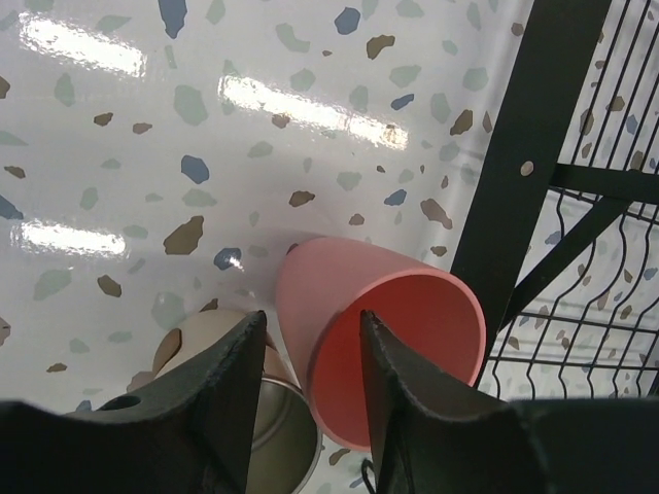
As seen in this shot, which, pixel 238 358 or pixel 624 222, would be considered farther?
pixel 624 222

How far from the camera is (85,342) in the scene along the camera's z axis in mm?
210

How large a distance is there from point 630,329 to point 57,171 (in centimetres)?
45.7

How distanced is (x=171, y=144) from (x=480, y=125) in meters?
0.190

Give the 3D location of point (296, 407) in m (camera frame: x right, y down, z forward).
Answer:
(-0.021, 0.081, 0.207)

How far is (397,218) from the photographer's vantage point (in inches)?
10.15

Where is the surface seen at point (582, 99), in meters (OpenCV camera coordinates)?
(0.178, -0.109, 0.287)

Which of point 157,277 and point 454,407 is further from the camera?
point 157,277

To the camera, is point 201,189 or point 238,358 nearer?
point 238,358

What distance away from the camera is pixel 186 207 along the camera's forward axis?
21.1cm

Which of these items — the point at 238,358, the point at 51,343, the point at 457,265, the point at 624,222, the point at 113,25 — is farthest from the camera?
the point at 624,222

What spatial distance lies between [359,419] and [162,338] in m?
0.122

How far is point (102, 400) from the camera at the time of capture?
0.725 ft

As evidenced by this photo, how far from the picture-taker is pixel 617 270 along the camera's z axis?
1.139 ft

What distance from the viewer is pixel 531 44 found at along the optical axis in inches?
8.78

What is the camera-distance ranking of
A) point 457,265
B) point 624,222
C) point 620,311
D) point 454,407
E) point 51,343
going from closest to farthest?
point 454,407 → point 51,343 → point 457,265 → point 624,222 → point 620,311

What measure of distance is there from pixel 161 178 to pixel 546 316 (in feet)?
0.988

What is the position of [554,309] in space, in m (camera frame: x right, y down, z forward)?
(0.179, 0.048, 0.326)

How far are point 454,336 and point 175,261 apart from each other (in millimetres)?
148

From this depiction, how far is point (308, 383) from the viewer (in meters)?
0.141

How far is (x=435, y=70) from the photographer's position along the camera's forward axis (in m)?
0.241

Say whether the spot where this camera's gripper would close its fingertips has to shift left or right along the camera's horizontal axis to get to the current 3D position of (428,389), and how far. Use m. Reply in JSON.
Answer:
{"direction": "right", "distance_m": 0.026}

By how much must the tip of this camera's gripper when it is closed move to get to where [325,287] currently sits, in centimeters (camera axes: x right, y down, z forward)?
(0.4, -1.0, 0.9)

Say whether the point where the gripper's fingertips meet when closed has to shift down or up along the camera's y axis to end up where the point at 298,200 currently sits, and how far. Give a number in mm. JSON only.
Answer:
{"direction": "up", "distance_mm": 53}

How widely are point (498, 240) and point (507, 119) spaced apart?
7.1 centimetres

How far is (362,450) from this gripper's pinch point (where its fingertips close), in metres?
0.058

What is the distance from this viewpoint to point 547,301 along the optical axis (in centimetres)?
32.3
